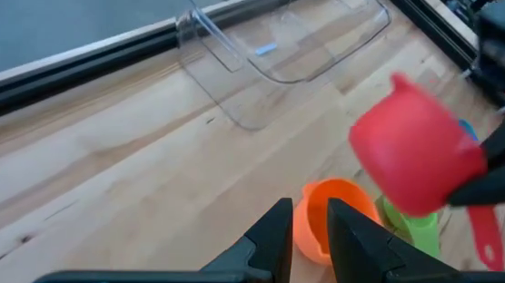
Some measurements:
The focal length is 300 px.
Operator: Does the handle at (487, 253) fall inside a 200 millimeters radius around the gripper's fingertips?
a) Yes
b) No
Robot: a
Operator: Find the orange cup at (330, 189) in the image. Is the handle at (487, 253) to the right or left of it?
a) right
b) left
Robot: a
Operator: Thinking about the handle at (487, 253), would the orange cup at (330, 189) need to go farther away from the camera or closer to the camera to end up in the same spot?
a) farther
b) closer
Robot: b
